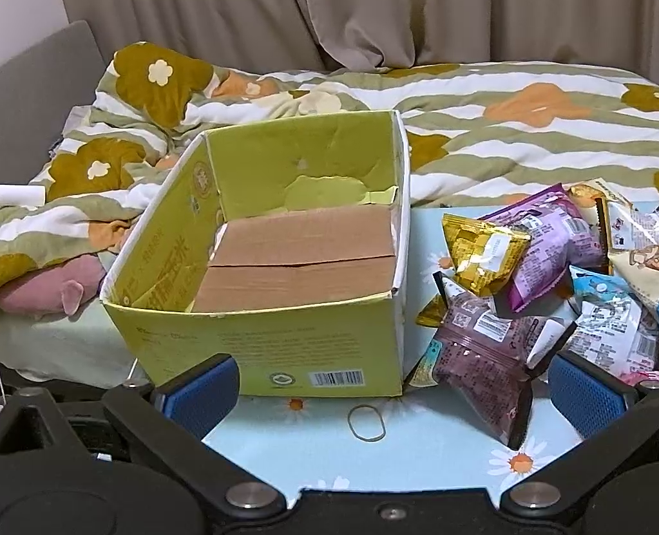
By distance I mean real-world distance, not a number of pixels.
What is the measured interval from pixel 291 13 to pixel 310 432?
143.0cm

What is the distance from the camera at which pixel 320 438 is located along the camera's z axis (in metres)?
0.383

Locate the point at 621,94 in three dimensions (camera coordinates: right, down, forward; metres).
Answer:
(0.793, -0.478, 1.079)

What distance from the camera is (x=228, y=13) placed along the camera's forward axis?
1.473m

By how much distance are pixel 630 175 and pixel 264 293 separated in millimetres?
793

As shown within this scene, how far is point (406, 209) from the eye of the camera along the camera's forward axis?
0.385 metres

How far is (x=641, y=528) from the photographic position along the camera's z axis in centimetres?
4.5

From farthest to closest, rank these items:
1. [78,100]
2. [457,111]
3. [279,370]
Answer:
1. [78,100]
2. [457,111]
3. [279,370]

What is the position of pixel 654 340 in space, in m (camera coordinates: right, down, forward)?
(0.260, 0.063, 0.322)

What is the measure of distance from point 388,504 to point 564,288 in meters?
0.430

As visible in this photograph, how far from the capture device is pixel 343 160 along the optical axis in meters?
0.573

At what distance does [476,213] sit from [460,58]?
111.6cm

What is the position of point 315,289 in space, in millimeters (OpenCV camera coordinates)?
(-14, 23, 503)

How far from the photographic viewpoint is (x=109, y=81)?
122.4cm

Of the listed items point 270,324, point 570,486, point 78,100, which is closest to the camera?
point 570,486

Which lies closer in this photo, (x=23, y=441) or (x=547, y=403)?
(x=23, y=441)

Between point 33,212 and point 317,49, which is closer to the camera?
point 33,212

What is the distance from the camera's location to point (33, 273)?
854 mm

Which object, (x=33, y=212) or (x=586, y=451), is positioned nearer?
(x=586, y=451)

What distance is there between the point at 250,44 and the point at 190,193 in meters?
1.245

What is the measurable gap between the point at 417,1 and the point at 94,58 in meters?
1.161

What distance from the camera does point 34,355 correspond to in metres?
0.943

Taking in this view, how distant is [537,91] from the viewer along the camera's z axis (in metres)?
1.114
